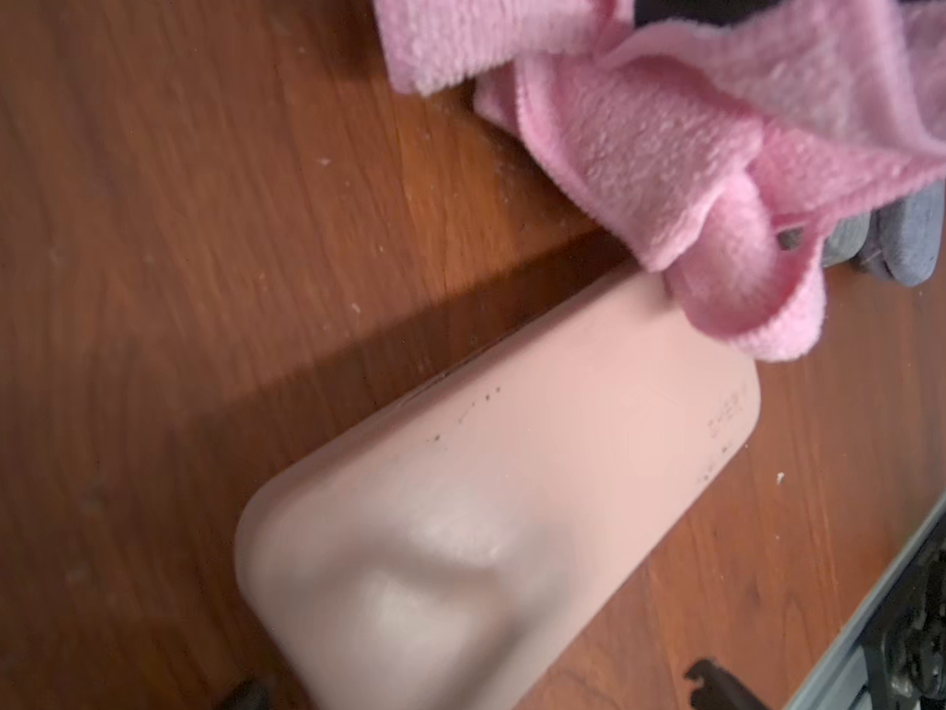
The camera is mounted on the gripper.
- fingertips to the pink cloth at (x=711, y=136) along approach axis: 4.6cm.
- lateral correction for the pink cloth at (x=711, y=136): Right.
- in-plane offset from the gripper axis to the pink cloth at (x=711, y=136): Right by 4.3cm, up by 8.9cm.
